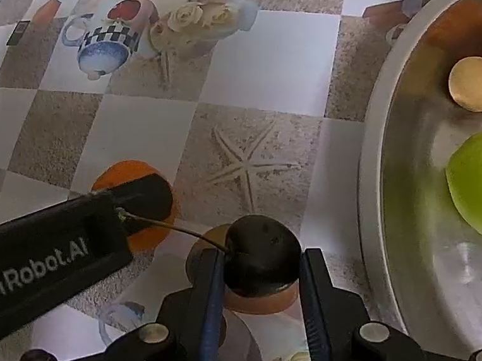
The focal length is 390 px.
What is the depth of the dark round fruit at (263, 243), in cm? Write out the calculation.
Physical span ≈ 2.7 cm
Opposite edges: (262, 296), (264, 215)
Apparent span = sqrt((264 - 262)^2 + (296 - 215)^2) = 81 px
Distance from the camera = focal length * physical span / apparent span = 390 * 2.7 / 81 = 13.0 cm
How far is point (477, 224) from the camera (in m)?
0.129
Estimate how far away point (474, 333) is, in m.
0.132
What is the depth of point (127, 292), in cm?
17.7
